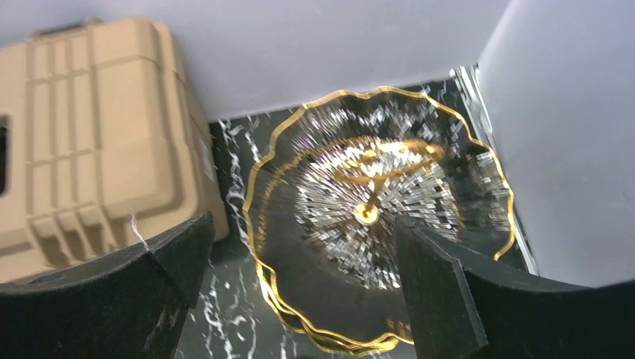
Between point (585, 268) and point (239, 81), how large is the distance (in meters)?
0.510

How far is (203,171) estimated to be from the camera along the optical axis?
0.327 meters

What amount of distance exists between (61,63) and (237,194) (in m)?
0.255

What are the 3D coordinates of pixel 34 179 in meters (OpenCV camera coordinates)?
(-0.233, -0.002, 0.264)

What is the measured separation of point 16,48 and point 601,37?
568 millimetres

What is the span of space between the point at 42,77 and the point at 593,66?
0.541 meters

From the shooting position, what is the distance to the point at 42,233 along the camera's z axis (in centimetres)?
25.8

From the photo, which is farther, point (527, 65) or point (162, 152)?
point (527, 65)

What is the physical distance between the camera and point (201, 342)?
1.376ft

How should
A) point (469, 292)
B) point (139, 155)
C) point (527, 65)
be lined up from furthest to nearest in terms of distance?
1. point (527, 65)
2. point (139, 155)
3. point (469, 292)

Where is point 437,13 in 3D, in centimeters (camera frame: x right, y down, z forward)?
(16.0, -22.7, 43.1)

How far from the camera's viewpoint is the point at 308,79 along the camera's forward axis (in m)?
0.500

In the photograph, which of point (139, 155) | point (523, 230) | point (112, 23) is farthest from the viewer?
point (523, 230)

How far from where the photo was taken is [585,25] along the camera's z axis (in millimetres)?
332

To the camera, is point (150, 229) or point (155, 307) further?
point (150, 229)

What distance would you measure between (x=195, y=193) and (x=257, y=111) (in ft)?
0.894

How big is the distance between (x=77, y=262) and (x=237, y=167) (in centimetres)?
25.0

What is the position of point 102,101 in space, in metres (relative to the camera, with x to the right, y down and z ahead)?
(-0.192, -0.073, 0.287)

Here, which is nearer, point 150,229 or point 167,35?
point 150,229

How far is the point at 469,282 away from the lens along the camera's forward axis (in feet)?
0.255

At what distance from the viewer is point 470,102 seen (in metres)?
0.534

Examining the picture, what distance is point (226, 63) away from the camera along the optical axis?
1.445 feet

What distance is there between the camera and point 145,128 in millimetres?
278
